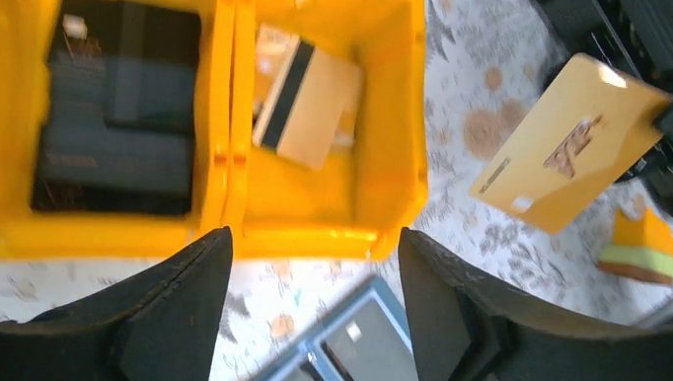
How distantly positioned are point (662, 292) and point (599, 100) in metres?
0.393

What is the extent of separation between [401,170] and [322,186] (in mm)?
68

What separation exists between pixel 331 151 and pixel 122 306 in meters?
0.250

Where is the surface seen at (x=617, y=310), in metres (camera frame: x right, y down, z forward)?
(0.282, 0.120, 0.432)

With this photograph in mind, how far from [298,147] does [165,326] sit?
0.217m

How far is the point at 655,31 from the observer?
0.357 metres

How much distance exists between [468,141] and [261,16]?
0.669ft

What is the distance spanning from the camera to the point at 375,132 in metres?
0.305

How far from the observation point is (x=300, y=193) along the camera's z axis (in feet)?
1.015

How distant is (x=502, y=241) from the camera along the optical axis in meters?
0.383

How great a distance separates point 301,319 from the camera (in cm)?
30.8

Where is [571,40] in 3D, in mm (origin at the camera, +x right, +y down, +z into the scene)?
(226, -144, 410)

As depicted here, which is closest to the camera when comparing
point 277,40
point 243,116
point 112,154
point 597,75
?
point 597,75

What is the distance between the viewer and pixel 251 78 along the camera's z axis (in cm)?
22.4

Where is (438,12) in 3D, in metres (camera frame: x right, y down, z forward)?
(0.090, -0.157, 0.373)

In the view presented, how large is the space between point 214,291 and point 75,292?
0.608 ft

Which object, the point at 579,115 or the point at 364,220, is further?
the point at 364,220

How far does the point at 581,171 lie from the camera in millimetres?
202

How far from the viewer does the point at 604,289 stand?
1.400 feet

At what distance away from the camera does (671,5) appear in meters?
0.340

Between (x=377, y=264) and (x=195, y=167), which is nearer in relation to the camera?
(x=195, y=167)

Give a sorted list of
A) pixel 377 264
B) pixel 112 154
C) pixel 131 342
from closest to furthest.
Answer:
1. pixel 131 342
2. pixel 112 154
3. pixel 377 264

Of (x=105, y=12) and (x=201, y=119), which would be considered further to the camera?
(x=105, y=12)
